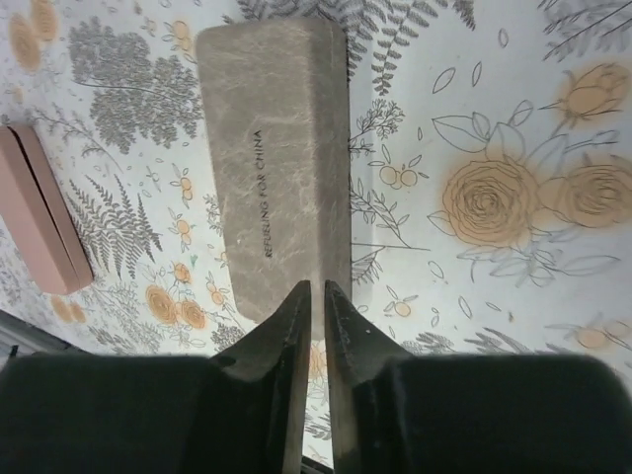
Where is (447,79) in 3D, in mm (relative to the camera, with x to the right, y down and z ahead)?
(55, -69, 164)

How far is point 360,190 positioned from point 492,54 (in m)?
0.08

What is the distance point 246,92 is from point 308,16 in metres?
0.05

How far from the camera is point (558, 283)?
0.17 m

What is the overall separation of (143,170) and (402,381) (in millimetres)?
300

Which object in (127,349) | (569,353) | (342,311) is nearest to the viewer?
(342,311)

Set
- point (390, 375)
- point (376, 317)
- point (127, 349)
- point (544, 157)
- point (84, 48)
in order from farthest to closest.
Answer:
point (127, 349), point (84, 48), point (376, 317), point (544, 157), point (390, 375)

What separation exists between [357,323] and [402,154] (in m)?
0.11

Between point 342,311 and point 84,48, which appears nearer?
point 342,311

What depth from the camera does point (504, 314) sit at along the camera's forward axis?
0.19 metres

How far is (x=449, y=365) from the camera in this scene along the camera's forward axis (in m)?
0.03

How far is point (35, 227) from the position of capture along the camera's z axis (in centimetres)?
35.0

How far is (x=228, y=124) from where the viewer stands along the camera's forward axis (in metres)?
0.19

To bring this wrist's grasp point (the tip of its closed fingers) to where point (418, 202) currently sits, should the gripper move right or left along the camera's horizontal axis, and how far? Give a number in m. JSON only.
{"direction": "right", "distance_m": 0.050}

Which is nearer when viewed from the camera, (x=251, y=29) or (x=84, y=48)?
(x=251, y=29)

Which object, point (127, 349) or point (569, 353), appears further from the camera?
point (127, 349)

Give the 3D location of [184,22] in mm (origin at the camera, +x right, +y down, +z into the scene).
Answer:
(-78, -126, 220)

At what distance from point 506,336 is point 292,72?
162 millimetres

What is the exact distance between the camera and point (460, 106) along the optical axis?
165 millimetres

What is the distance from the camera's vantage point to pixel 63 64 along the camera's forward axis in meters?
0.29

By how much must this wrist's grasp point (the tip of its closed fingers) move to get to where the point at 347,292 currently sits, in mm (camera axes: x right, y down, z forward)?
(17, 10, 75)

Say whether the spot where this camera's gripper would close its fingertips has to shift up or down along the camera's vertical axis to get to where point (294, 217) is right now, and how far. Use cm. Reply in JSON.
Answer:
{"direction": "up", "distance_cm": 3.1}

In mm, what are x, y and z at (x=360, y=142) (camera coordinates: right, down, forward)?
(21, -49, 194)

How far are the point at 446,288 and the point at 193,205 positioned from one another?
7.11 inches

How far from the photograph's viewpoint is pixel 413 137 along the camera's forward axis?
181 millimetres

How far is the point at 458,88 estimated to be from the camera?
6.42 inches

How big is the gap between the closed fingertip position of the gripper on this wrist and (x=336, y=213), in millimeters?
57
